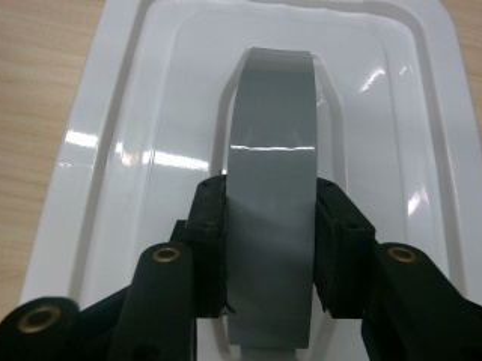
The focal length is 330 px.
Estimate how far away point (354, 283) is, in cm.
7.2
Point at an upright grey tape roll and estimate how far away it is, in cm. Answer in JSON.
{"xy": [271, 151], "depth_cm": 8.2}
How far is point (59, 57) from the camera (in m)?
0.17
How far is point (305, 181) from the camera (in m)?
0.08
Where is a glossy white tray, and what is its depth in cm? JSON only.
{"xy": [106, 187], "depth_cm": 14.6}
